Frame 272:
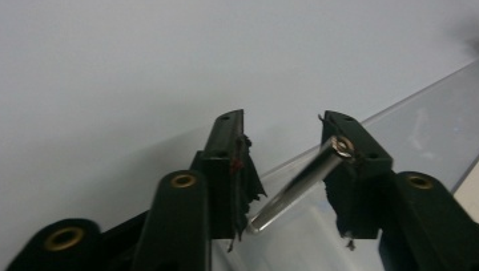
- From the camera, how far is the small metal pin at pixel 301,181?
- Roughly 3.0 inches.
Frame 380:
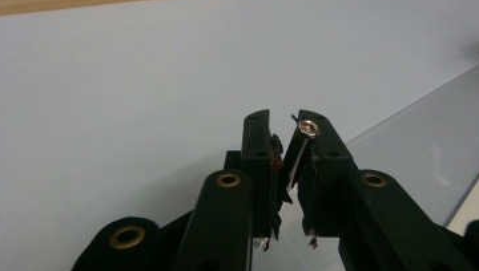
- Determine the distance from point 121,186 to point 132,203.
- Roughly 0.4 inches.
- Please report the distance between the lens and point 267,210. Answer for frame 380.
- Roughly 3.0 inches.
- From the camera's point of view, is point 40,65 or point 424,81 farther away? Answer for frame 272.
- Point 424,81.
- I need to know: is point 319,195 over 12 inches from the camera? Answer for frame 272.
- No.
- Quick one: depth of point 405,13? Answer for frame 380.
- Roughly 12.5 inches.
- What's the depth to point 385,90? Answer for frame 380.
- Roughly 8.3 inches.
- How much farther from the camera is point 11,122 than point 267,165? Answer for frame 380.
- Roughly 2.7 inches.
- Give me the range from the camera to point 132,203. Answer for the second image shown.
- Roughly 5.0 inches.
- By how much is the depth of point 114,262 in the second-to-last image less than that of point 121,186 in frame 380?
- 2.7 inches.
